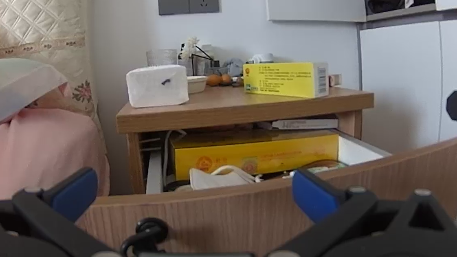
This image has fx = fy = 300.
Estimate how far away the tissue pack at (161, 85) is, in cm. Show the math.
True size ≈ 8.9 cm
Opposite edges: (127, 89), (187, 83)
Apparent size = sqrt((187 - 127)^2 + (89 - 83)^2) = 60 px
Distance from the camera = focal length * true size / apparent size = 300 * 8.9 / 60 = 44.5 cm
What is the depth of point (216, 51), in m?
0.845
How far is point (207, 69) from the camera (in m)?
0.783
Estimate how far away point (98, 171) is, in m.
0.546
